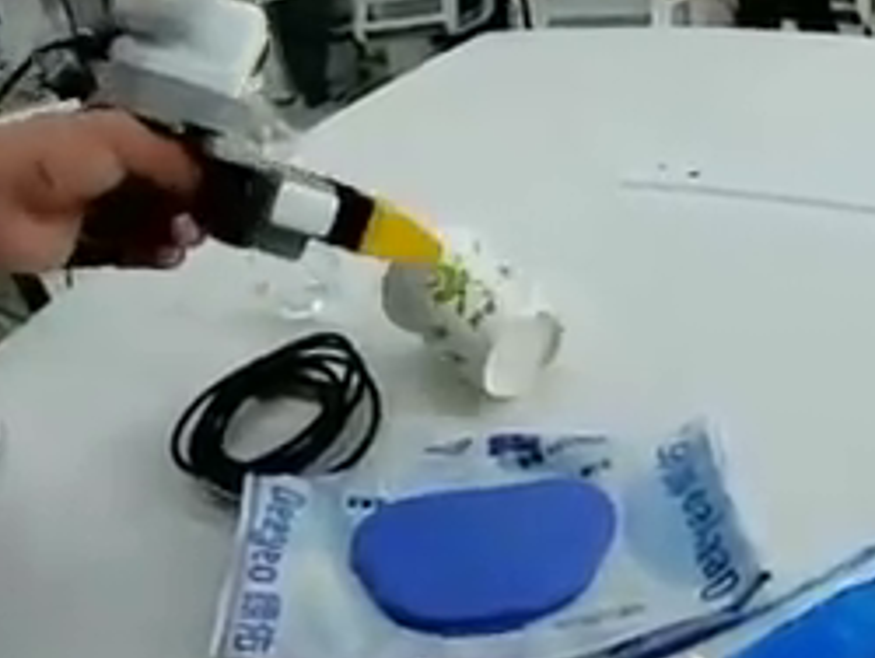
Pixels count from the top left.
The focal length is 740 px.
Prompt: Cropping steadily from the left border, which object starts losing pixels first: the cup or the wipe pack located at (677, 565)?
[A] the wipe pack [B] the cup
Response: B

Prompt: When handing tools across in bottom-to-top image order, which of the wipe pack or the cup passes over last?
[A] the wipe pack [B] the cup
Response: B

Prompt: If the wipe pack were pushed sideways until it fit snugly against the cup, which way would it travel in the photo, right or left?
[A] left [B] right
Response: A

